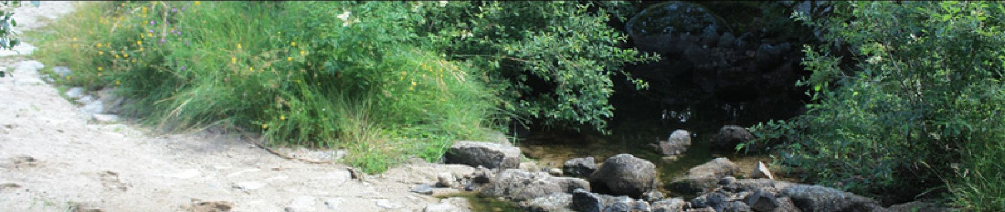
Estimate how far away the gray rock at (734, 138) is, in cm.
707.8
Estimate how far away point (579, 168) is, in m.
5.96
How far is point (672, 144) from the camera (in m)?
6.95
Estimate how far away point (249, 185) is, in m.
4.81
